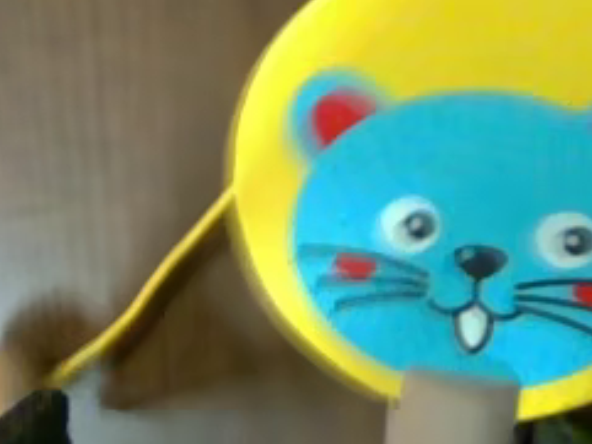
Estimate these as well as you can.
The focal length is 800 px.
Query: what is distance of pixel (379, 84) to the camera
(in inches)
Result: 3.0 in
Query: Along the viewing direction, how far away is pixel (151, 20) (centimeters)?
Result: 8.7 cm
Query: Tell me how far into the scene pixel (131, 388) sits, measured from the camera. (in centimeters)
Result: 10.5 cm
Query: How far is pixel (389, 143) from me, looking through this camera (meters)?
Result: 0.077 m
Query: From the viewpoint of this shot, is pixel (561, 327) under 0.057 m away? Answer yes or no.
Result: No
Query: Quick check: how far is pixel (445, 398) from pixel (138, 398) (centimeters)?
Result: 4.1 cm
